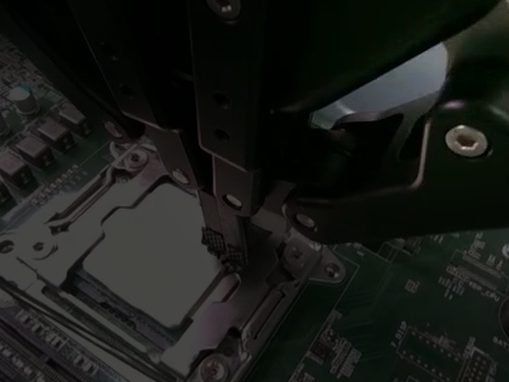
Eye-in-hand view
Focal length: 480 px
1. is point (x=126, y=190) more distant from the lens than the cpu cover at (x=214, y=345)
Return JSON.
{"result": true}
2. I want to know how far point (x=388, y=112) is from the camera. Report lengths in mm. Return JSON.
{"result_mm": 104}
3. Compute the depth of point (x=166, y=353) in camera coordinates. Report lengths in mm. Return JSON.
{"result_mm": 137}
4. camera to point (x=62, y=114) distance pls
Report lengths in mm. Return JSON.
{"result_mm": 189}
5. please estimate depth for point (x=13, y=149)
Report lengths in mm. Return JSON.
{"result_mm": 184}
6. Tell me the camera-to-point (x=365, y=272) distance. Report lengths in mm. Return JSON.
{"result_mm": 164}
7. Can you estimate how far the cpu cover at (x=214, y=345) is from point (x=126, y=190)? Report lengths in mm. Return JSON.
{"result_mm": 64}
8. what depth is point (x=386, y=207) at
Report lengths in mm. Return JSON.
{"result_mm": 95}
